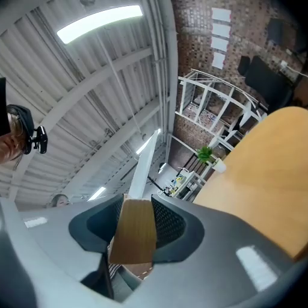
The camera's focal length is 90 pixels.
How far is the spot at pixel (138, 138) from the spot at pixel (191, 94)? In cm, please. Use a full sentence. The estimated distance from the spot at pixel (191, 94) to the spot at pixel (138, 138) is 245.5 cm.
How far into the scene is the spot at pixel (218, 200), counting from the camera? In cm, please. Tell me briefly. The depth of the spot at pixel (218, 200) is 49.9 cm.
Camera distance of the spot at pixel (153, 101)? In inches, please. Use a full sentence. The range from the camera to the spot at pixel (153, 101) is 109.5 in.
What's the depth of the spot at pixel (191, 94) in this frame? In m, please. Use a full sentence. The camera sees the spot at pixel (191, 94) at a depth of 2.158 m.
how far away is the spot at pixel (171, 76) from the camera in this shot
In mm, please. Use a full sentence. The distance between the lens and the spot at pixel (171, 76) is 2137 mm.
